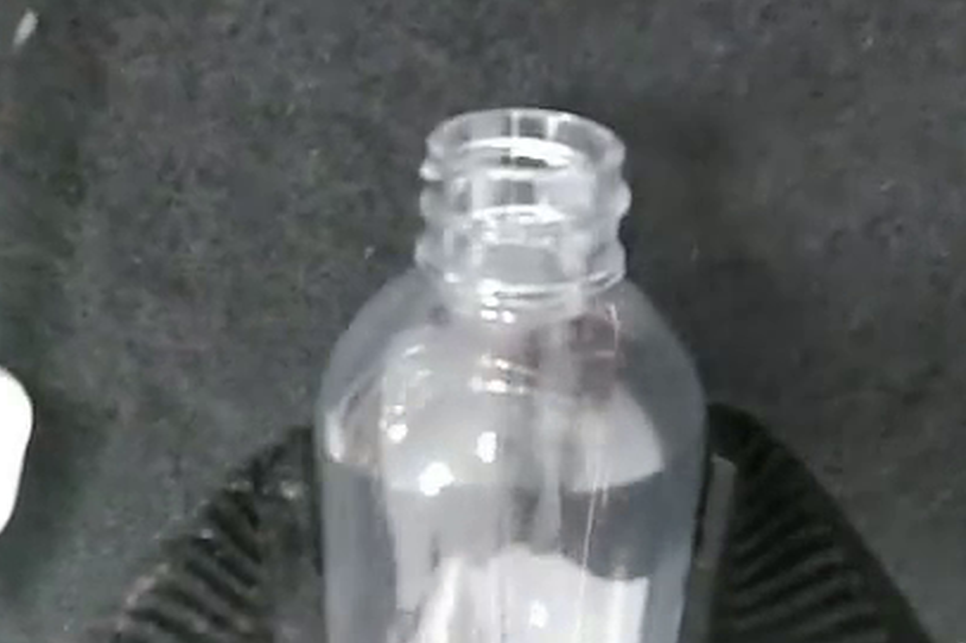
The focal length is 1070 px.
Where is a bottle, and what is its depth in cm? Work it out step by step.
Location: (509, 411)
Opposite edges: (323, 504), (696, 504)
Size in the image = 696 − 323 = 373 px
Actual size ≈ 4.1 cm
Distance from the camera = focal length × actual size ÷ size in the image = 1070 × 4.1 ÷ 373 = 11.8 cm
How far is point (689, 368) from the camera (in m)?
0.12
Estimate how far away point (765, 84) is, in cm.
11.0
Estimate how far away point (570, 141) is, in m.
0.11
